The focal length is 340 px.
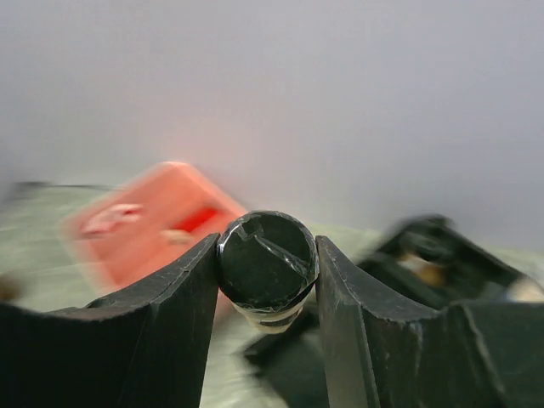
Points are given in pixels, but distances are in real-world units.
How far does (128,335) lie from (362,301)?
50 millimetres

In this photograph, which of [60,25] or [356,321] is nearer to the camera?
[356,321]

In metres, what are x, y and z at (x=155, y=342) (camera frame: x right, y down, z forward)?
(-0.027, 0.031, 0.073)

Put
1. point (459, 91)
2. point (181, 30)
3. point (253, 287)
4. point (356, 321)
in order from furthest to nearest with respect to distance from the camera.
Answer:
point (181, 30), point (459, 91), point (253, 287), point (356, 321)

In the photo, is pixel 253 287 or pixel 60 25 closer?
pixel 253 287

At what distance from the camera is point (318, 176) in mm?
575

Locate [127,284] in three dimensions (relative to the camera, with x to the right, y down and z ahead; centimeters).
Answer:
(-25.2, 13.7, 55.4)

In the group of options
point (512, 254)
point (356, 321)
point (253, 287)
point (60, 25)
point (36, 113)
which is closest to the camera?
point (356, 321)

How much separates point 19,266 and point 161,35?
19.63 inches

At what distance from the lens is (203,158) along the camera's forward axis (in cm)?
62.4

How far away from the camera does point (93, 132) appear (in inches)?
25.57

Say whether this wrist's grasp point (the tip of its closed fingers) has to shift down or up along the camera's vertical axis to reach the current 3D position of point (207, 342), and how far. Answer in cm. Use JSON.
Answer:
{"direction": "down", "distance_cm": 3.3}

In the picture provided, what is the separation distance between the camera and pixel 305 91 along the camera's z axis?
47.2cm

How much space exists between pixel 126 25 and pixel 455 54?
0.443 meters

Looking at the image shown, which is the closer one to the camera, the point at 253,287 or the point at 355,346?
the point at 355,346

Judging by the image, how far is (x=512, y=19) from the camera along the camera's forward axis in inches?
13.87

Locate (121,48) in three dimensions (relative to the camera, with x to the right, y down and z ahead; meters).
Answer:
(-0.239, -0.235, 0.505)

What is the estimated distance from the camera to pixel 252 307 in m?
0.125

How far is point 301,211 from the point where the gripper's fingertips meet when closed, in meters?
0.498

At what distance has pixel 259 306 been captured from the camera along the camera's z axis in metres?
0.124

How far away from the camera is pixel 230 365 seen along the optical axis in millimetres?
471

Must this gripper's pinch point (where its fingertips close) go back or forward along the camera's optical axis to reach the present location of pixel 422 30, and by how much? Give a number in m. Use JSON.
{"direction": "forward", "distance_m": 0.232}

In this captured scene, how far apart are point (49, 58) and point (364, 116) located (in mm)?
520

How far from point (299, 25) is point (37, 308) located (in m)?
0.602

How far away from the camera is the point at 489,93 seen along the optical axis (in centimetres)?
41.0

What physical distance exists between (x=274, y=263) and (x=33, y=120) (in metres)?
0.743

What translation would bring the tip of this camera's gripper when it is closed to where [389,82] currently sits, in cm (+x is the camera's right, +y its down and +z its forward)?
(15.0, -17.4, 28.3)
